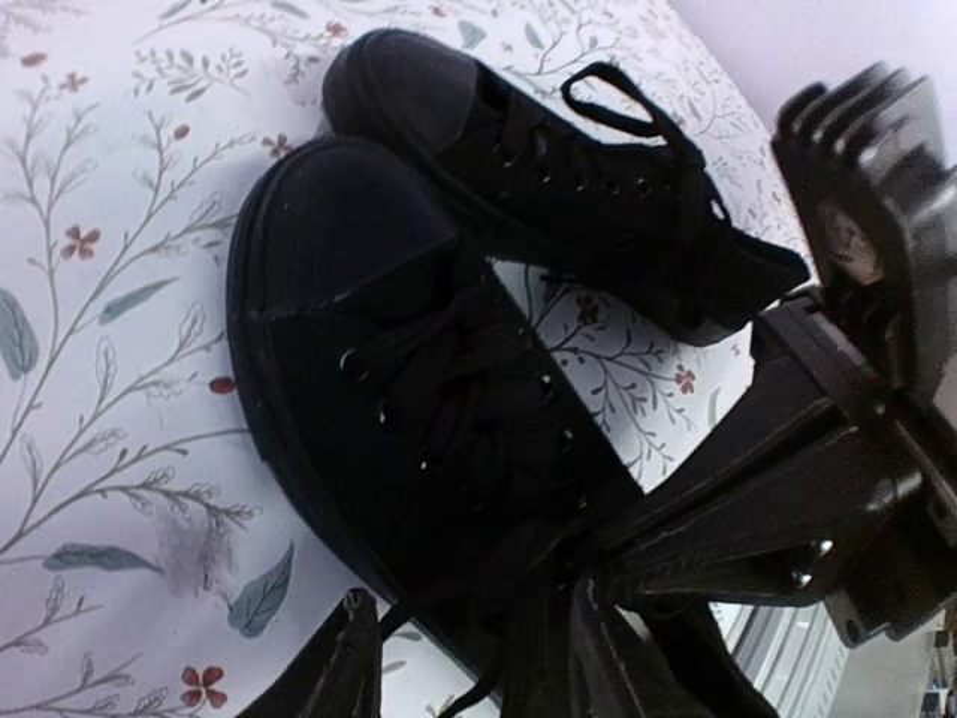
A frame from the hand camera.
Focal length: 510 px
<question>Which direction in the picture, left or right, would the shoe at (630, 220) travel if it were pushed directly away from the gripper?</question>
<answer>Right</answer>
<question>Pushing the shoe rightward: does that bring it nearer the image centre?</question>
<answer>No</answer>
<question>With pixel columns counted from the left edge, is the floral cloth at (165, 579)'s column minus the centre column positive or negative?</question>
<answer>Negative</answer>
